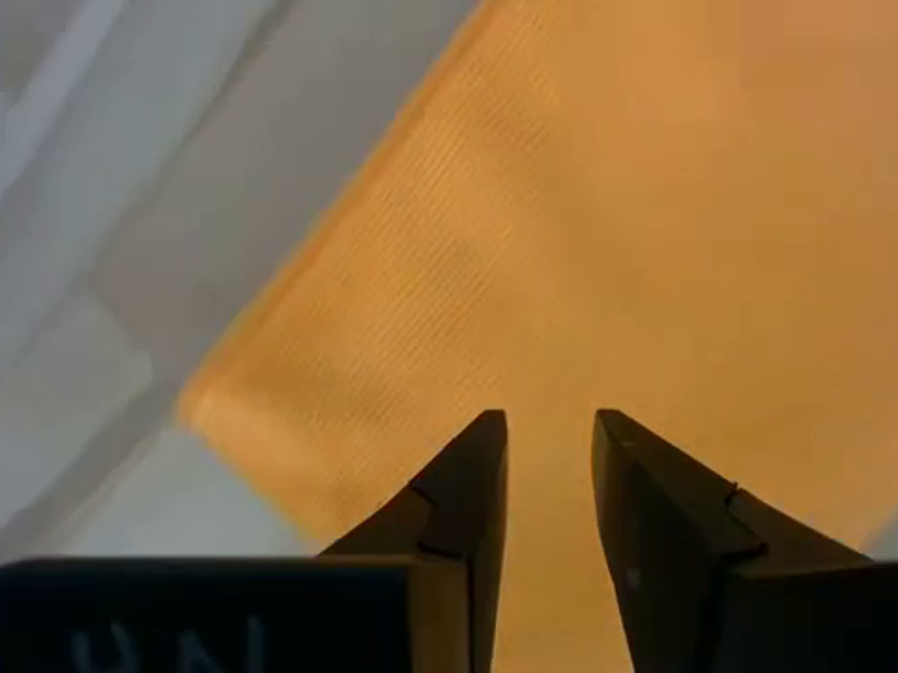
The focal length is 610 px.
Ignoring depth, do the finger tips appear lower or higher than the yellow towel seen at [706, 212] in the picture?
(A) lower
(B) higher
(A) lower

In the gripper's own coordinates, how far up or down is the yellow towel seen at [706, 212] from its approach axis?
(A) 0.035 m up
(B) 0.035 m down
(A) 0.035 m up

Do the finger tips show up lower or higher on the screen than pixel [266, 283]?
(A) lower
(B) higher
(A) lower

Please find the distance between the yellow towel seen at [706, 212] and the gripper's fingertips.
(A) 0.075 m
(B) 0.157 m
(A) 0.075 m

